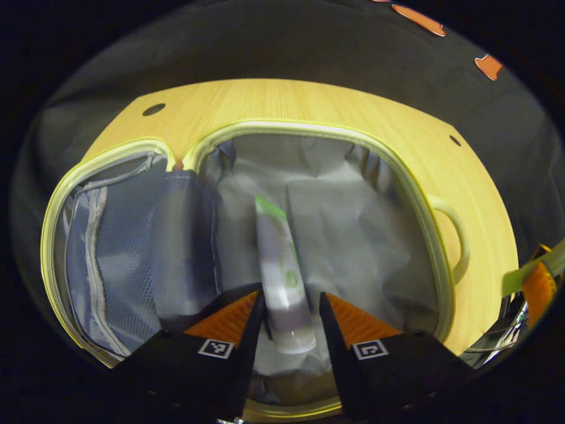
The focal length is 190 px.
What is the depth value of the suitcase at <423, 194>?
0.143 m

Work out how far the spot at pixel <394, 321> is from the camera's viewpoint.
0.136 m

Say the depth of the green-and-white tube at <281, 277>.
0.131 m

